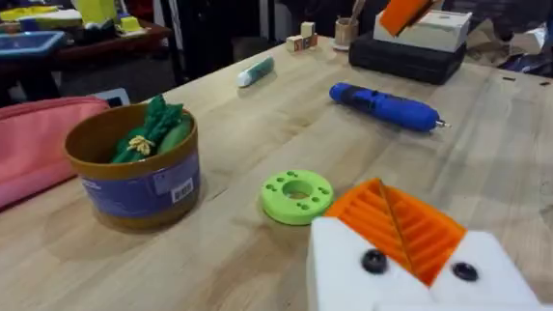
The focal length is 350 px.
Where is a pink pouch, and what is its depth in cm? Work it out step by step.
Location: (31, 126)
Edges: (40, 102), (53, 184)
Size in pixels = sqrt((53 - 40)**2 + (184 - 102)**2) = 83 px
Actual size ~ 10.8 cm
Depth = focal length * actual size / size in pixels = 350 * 10.8 / 83 = 45.5 cm
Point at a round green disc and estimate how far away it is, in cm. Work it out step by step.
Location: (296, 191)
Edges: (262, 197), (332, 197)
Size in pixels = 332 - 262 = 70 px
Actual size ~ 8.4 cm
Depth = focal length * actual size / size in pixels = 350 * 8.4 / 70 = 42.0 cm
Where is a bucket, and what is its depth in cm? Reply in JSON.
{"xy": [142, 191], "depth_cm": 35.8}
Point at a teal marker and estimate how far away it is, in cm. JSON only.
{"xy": [262, 68], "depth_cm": 78.3}
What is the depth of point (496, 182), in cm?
48.0
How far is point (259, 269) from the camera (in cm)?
35.7
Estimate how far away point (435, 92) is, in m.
0.728
